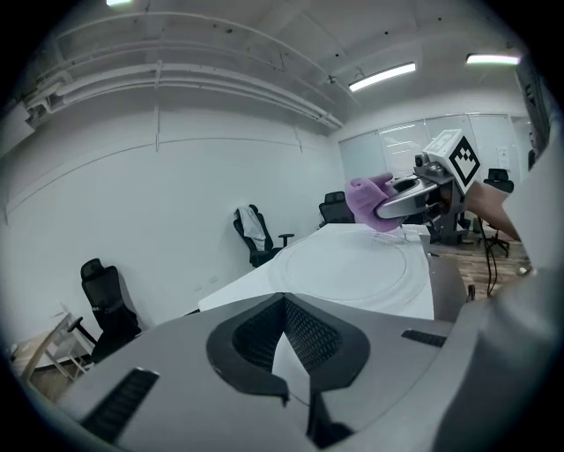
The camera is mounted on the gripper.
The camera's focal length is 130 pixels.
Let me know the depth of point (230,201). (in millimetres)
Around 1688 millimetres
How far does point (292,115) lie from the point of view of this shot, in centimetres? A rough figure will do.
Around 241 centimetres
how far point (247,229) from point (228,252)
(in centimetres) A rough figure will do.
Around 43 centimetres
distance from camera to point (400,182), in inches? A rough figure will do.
Around 7 inches
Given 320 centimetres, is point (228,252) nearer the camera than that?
Yes
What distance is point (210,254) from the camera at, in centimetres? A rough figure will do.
Around 155 centimetres
